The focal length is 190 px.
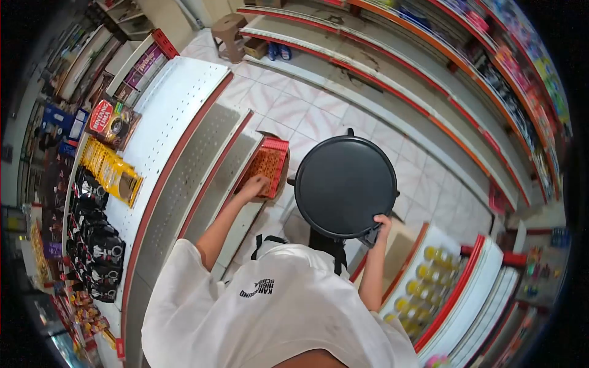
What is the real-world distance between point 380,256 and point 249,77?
1735 millimetres

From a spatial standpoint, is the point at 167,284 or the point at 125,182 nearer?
the point at 167,284

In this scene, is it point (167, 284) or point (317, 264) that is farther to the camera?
point (317, 264)

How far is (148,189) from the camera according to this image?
0.384 m

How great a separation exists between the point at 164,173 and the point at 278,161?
2.635 feet

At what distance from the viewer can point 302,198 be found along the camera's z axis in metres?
0.522

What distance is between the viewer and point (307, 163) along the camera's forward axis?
50.5 centimetres

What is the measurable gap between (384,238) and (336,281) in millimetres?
215

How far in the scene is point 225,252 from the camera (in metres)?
1.144

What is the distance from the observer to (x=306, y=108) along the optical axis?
1.511m

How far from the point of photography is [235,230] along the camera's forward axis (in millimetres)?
1166

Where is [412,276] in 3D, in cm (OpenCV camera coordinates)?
(52.2, 39.0, 61.2)

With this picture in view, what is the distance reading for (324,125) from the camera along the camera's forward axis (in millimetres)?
1481

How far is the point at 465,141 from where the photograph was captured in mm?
980

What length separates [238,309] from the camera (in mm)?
204

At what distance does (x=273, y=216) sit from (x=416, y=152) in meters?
1.386

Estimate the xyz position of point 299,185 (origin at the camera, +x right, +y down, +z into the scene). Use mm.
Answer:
(26, -1, 525)

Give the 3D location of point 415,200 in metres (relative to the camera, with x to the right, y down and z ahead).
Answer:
(1.134, 0.137, 1.427)

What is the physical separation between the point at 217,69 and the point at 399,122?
1607 millimetres

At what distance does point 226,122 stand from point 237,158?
11.00 inches
